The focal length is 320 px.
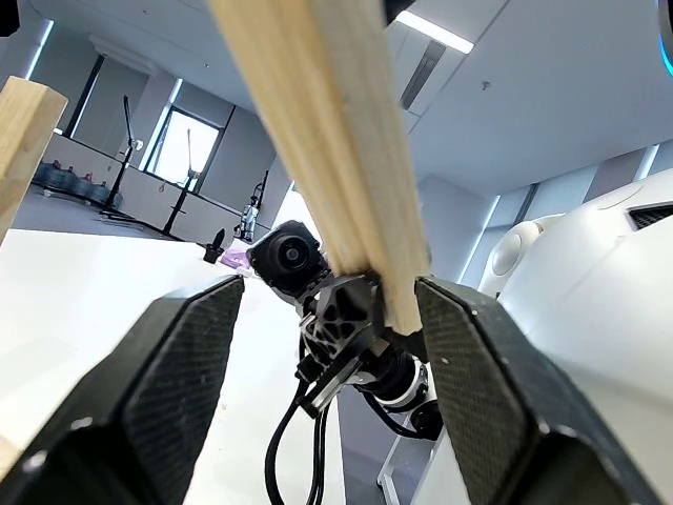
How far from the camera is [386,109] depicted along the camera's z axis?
75mm

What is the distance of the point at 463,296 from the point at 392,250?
29 mm

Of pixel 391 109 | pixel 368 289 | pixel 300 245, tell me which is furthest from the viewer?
pixel 300 245

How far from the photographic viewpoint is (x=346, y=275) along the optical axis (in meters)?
0.115

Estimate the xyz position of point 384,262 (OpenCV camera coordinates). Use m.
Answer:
(0.015, -0.002, 0.098)

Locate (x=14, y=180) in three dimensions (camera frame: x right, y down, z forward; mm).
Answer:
(-214, -59, 210)

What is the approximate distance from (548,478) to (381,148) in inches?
2.90

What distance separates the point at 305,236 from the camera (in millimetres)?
211

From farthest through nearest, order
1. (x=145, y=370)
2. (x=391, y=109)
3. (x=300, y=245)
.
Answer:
(x=300, y=245), (x=391, y=109), (x=145, y=370)

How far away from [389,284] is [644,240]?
0.338 ft

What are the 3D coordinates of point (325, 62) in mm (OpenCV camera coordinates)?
(-2, -42, 65)

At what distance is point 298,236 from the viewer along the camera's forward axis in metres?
0.209

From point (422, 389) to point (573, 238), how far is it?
0.179 m

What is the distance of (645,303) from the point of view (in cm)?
10.9

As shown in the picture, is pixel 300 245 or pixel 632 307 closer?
pixel 632 307

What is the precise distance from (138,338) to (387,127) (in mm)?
71

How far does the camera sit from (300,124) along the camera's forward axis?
3.18 inches

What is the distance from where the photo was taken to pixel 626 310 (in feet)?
0.371

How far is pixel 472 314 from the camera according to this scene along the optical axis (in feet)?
0.220

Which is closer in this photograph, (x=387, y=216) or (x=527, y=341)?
(x=527, y=341)

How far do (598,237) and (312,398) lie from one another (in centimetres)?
15.2

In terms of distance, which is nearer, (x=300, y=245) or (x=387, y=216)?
(x=387, y=216)

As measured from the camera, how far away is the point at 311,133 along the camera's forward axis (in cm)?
8.1
